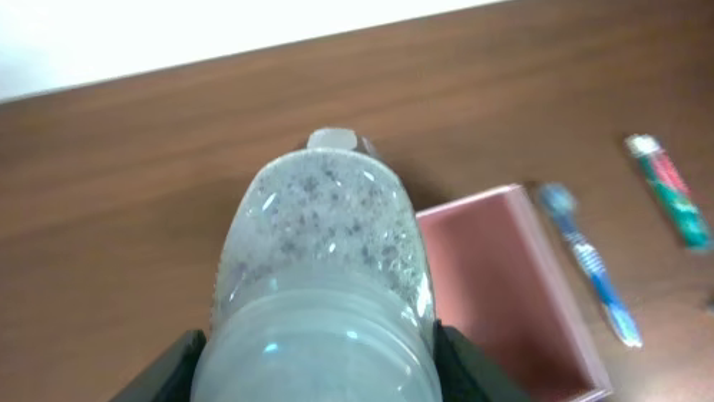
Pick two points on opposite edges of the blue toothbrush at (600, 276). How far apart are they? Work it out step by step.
Actual span ≈ 19.7 cm
Edges: (547, 184), (640, 346)
Apparent span = √((640 - 547)² + (346 - 184)²) = 187 px
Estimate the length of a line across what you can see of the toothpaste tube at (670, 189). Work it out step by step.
Actual span ≈ 15.1 cm
Edges: (638, 135), (706, 250)
Apparent span = √((706 - 638)² + (250 - 135)²) = 134 px
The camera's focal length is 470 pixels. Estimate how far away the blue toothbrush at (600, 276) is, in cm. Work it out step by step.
Depth = focal length × actual span / apparent span = 470 × 19.7 / 187 = 49.5 cm
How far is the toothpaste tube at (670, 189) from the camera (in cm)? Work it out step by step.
Depth = focal length × actual span / apparent span = 470 × 15.1 / 134 = 53.0 cm
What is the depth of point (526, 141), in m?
0.558
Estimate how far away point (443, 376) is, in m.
0.082
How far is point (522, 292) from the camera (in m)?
0.499
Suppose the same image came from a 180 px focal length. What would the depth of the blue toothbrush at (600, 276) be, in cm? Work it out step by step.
Depth = focal length × actual span / apparent span = 180 × 19.7 / 187 = 19.0 cm
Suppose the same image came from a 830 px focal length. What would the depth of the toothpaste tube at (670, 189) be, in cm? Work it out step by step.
Depth = focal length × actual span / apparent span = 830 × 15.1 / 134 = 93.5 cm
